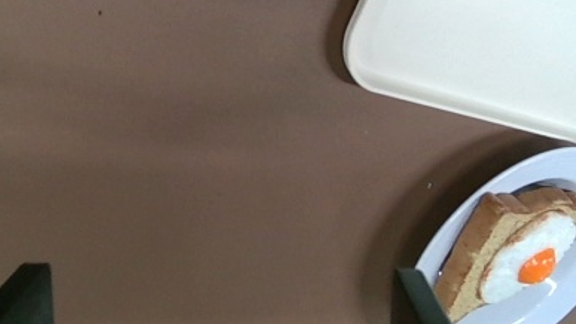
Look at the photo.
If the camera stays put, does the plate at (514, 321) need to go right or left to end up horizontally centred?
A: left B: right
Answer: A
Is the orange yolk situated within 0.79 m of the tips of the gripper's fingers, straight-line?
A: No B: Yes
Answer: B
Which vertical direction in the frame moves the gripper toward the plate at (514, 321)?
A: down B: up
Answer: A
